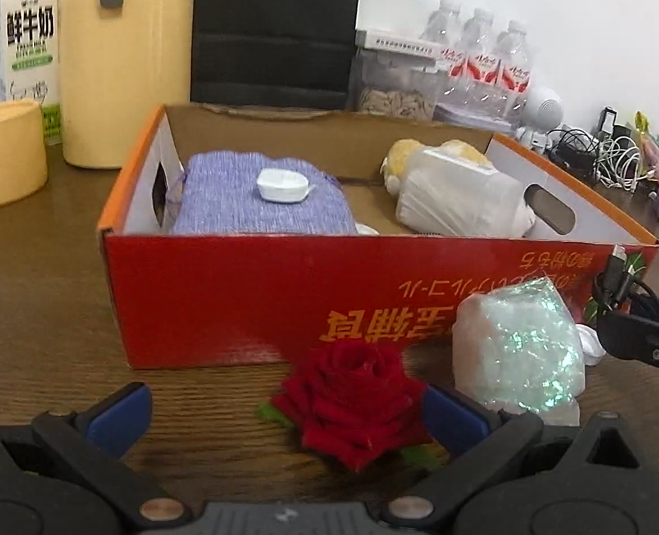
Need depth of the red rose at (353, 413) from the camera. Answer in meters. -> 0.144
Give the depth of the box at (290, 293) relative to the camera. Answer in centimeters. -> 16.4
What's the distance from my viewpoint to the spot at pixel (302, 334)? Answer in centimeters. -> 18.1
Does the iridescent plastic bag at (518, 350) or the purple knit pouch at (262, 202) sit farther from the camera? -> purple knit pouch
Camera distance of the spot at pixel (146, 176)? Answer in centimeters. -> 21.0
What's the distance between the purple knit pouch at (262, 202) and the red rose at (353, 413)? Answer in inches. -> 4.7
